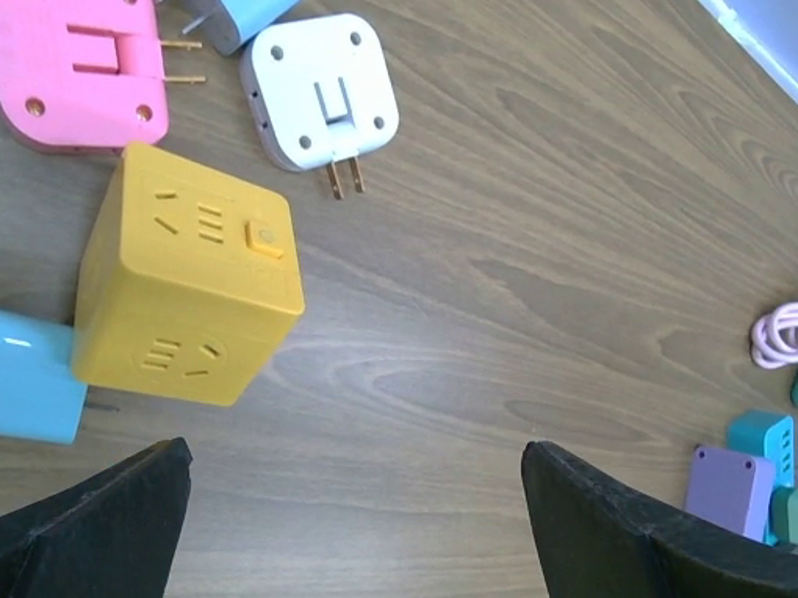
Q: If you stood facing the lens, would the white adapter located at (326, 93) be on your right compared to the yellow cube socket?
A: No.
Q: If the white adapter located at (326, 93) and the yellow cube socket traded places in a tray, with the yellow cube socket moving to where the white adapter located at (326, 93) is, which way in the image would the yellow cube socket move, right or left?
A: Right.
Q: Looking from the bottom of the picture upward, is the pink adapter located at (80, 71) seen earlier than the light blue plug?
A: No.
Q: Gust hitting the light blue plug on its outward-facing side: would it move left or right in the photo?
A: Right.
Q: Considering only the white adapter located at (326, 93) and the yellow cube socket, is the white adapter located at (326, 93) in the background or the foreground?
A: The background.
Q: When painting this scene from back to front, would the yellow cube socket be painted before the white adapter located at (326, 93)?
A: No.
